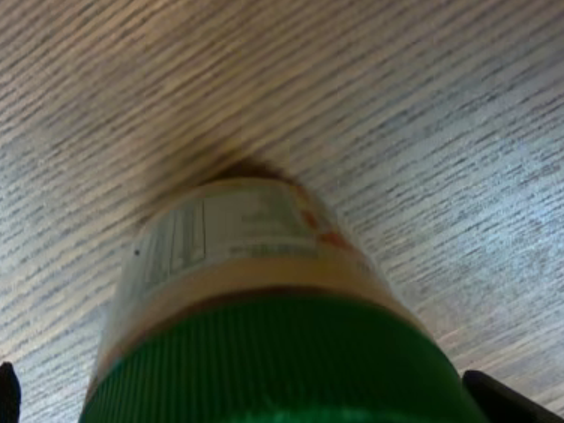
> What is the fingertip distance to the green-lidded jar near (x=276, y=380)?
The green-lidded jar near (x=276, y=380) is 1.7 inches away.
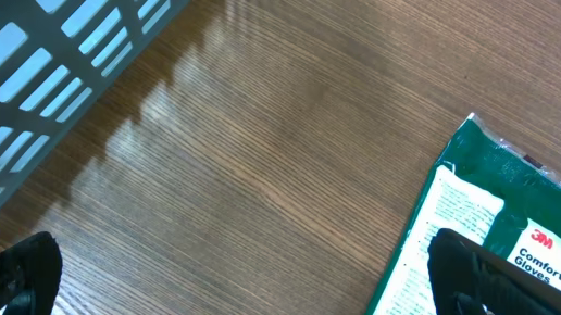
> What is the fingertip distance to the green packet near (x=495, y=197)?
The green packet near (x=495, y=197) is 9.7 inches away.
